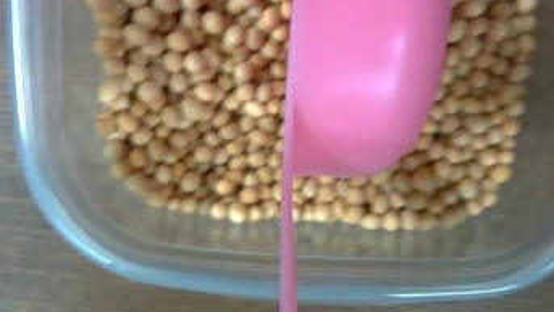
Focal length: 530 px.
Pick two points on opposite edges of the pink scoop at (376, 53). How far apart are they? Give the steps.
True size: about 3.2 cm
Edges: (289, 51), (443, 56)
Apparent size = sqrt((443 - 289)^2 + (56 - 51)^2) = 154 px
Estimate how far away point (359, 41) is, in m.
0.100
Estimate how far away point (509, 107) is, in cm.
17.5
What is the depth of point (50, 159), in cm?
13.4
